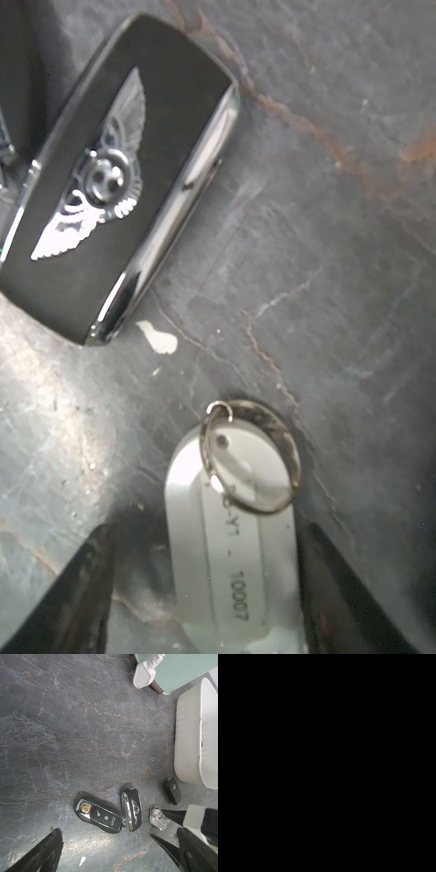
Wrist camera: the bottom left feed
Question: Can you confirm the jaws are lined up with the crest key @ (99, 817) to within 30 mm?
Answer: no

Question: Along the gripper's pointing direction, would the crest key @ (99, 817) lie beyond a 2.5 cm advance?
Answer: yes

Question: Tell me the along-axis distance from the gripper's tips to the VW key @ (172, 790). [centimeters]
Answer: about 15.5 cm

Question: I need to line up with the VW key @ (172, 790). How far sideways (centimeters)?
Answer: right by 11.9 cm

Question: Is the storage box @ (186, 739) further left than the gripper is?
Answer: no

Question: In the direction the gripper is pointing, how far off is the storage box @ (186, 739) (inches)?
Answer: about 8.3 in

